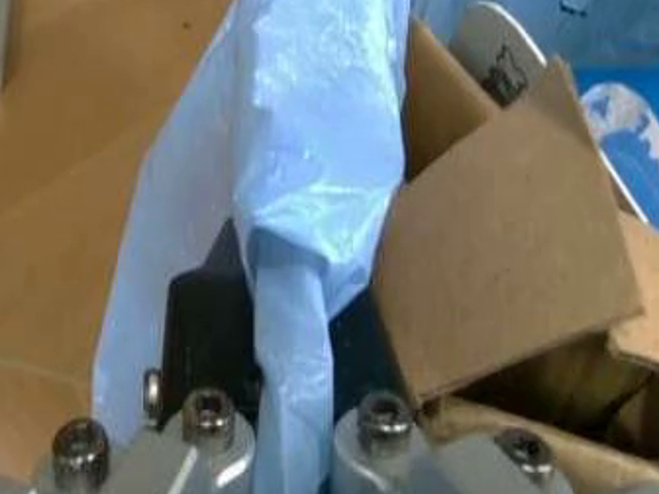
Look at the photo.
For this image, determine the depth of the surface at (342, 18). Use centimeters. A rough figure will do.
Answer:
Approximately 11 cm.
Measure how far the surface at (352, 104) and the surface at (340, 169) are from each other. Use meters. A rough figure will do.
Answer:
Approximately 0.01 m.
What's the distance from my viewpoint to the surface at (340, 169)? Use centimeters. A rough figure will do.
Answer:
Approximately 10 cm.
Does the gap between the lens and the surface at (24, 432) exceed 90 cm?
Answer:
No.
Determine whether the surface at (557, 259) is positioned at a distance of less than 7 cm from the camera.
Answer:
No.
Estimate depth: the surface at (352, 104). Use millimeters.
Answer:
Approximately 102 mm.
